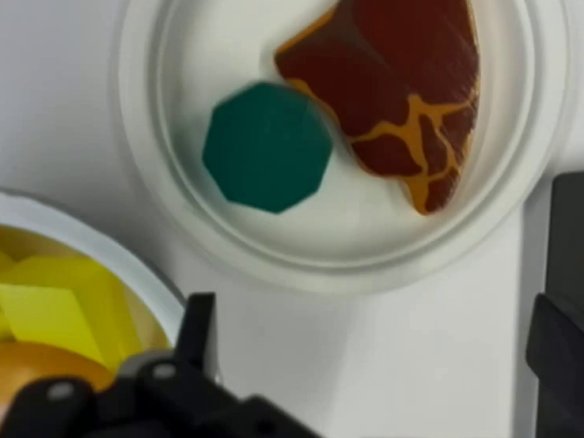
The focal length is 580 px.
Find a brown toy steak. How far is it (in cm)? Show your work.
Location: (382, 60)
Edges: (348, 140), (473, 23)
Apparent size = sqrt((473 - 348)^2 + (140 - 23)^2) = 171 px
Physical size: about 5.6 cm
Distance from the camera = focal length * physical size / apparent size = 580 * 5.6 / 171 = 19.0 cm
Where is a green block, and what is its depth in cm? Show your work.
Location: (267, 151)
Edges: (252, 206), (284, 86)
Apparent size = sqrt((284 - 252)^2 + (206 - 86)^2) = 124 px
Physical size: about 4.4 cm
Distance from the camera = focal length * physical size / apparent size = 580 * 4.4 / 124 = 20.6 cm
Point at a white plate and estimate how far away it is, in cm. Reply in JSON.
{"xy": [350, 242], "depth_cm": 23.2}
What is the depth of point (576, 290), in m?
0.238
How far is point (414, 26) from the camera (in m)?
0.196
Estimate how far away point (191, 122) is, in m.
0.214
